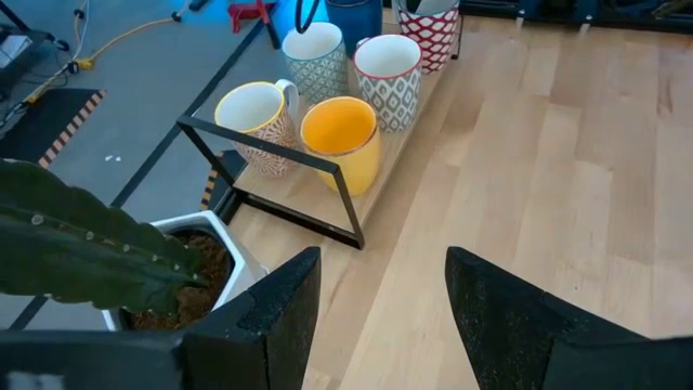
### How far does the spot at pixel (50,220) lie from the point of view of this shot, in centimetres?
19.9 cm.

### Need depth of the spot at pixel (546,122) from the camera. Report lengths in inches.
20.6 in.

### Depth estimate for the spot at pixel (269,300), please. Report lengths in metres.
0.069 m.

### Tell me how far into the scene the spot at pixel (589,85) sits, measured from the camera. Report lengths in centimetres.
55.1 cm.

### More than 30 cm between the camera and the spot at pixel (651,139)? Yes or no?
Yes.

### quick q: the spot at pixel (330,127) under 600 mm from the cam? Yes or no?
Yes.

